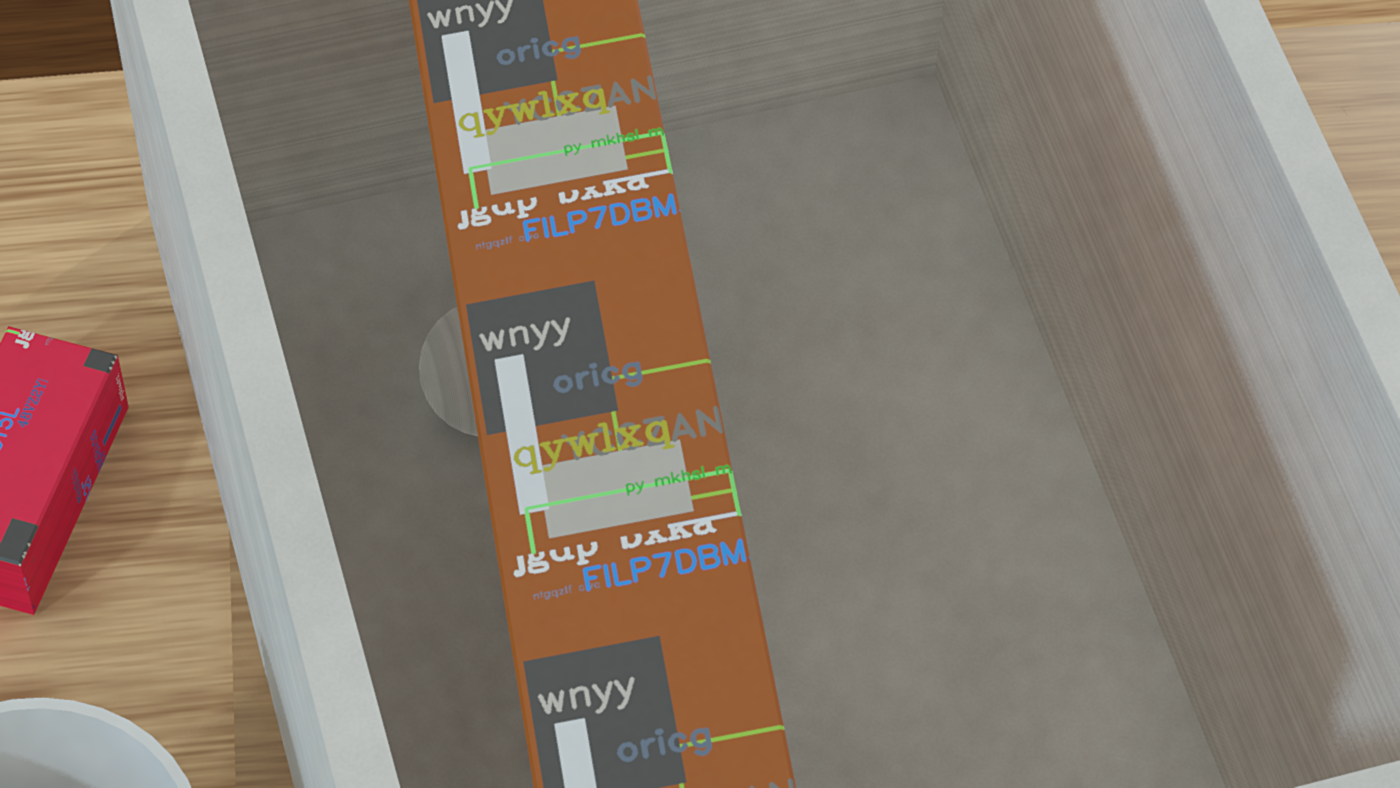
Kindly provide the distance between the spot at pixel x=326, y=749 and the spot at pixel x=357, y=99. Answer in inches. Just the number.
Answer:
13.5
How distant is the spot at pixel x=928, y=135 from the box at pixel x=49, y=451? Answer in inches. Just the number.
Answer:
11.4
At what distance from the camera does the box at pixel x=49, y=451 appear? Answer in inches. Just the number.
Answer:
39.2
